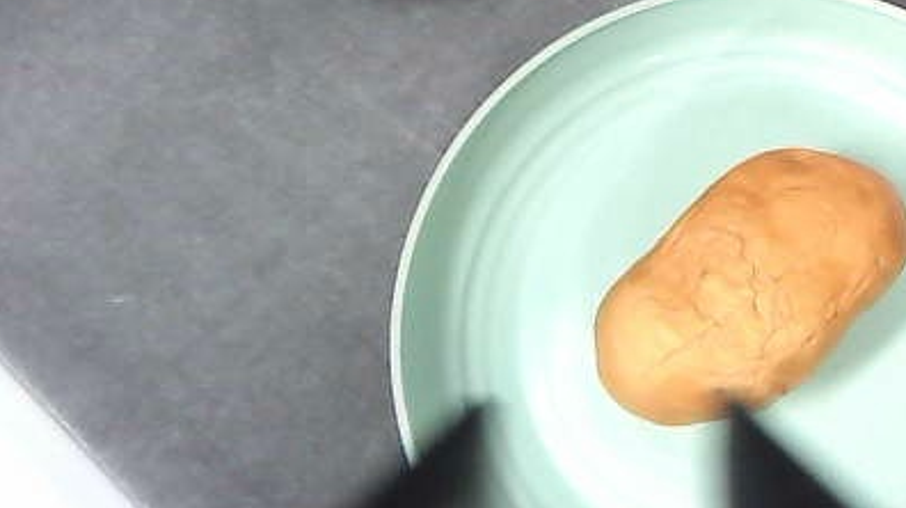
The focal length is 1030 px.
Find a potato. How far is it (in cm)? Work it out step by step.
Pixel: (758, 282)
Endpoints: (630, 410), (872, 168)
Apparent span = √((872 - 630)² + (410 - 168)²) = 342 px
True span ≈ 8.8 cm
Depth = focal length · true span / apparent span = 1030 · 8.8 / 342 = 26.5 cm
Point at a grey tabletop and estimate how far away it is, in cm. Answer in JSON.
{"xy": [195, 161], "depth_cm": 36.6}
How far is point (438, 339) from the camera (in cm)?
30.8
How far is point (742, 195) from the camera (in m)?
0.26
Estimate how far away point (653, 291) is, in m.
0.26
